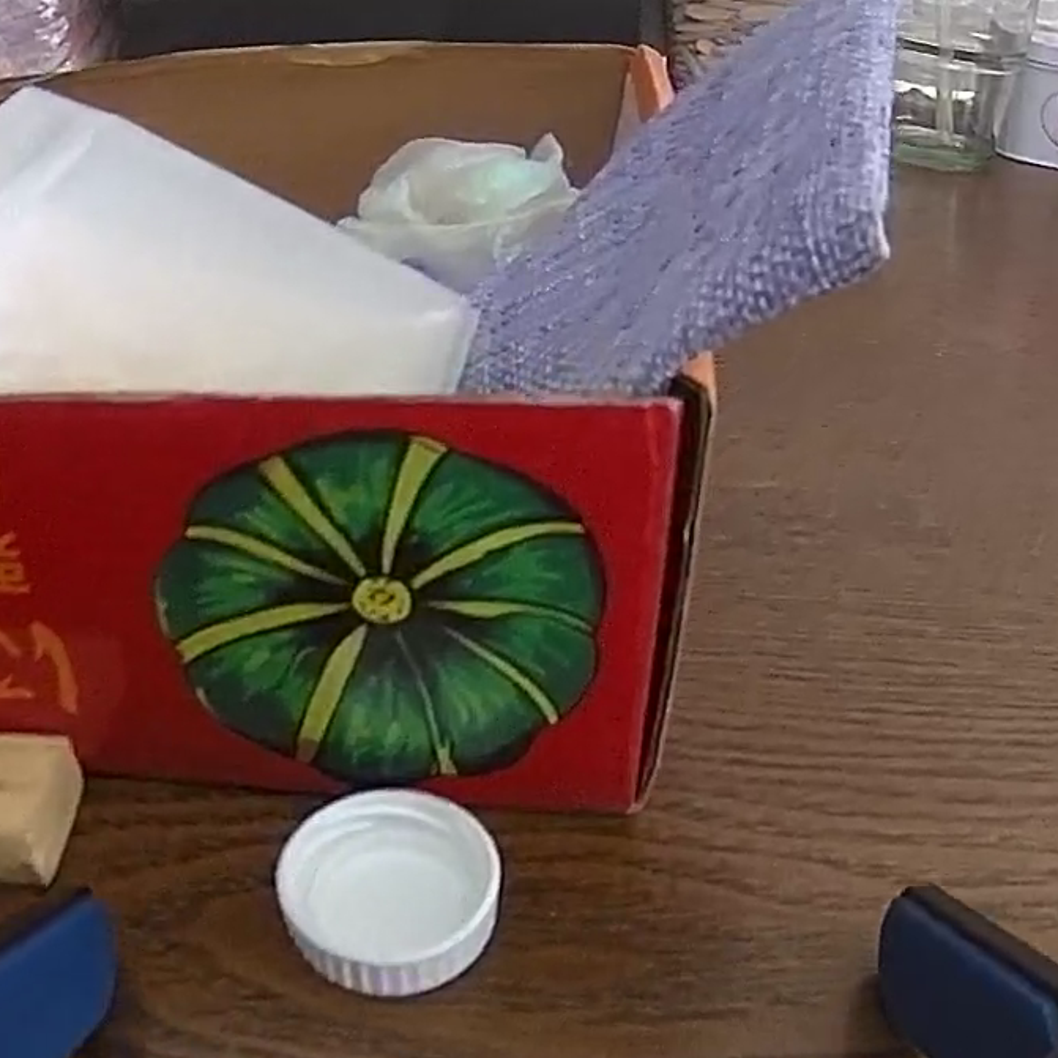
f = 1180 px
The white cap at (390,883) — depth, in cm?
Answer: 16
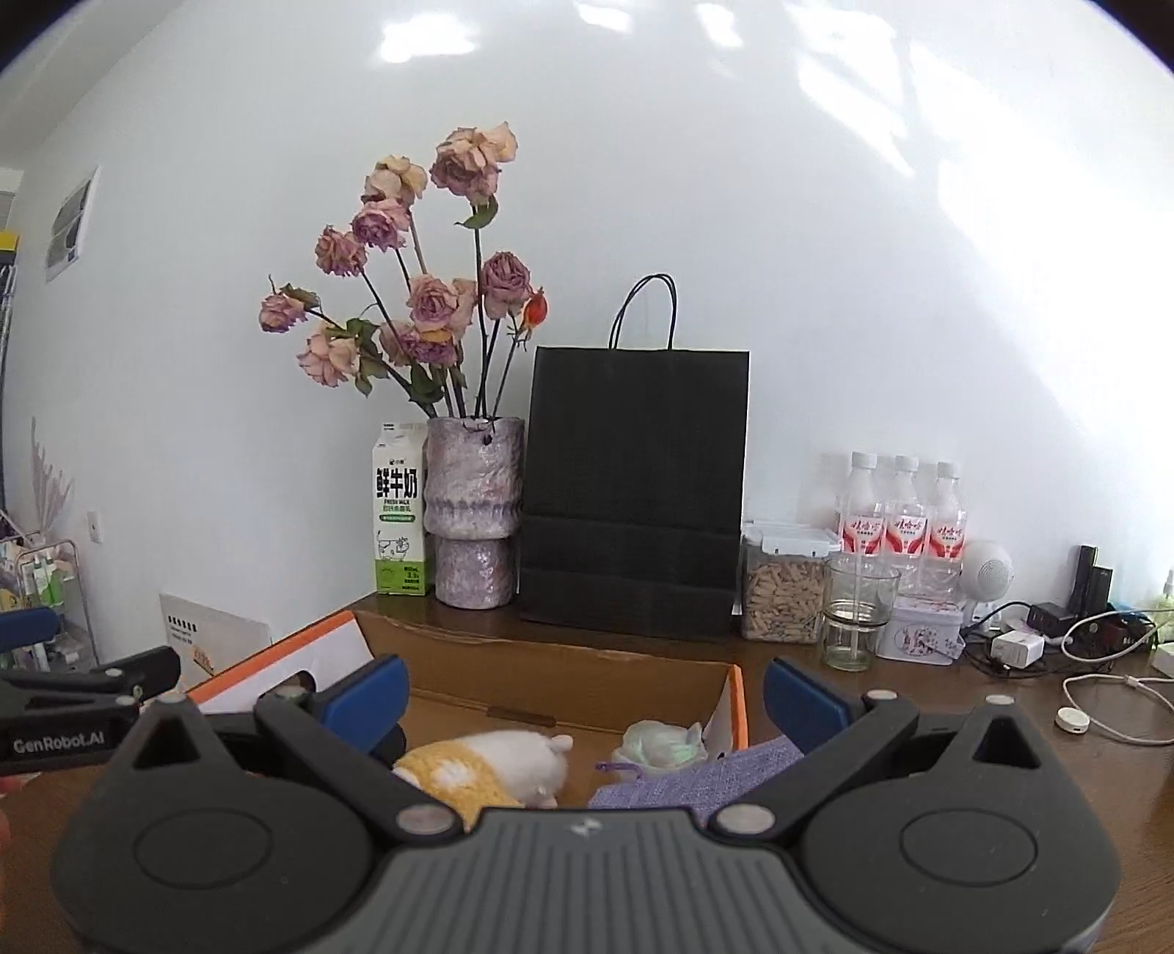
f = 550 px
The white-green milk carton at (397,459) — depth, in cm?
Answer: 69
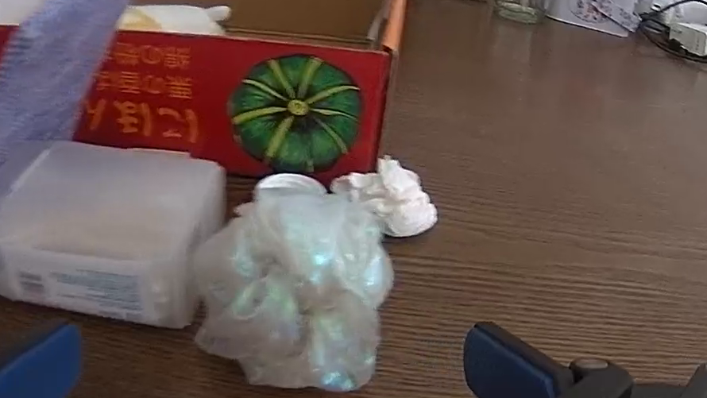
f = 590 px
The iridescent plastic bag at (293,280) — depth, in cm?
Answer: 16
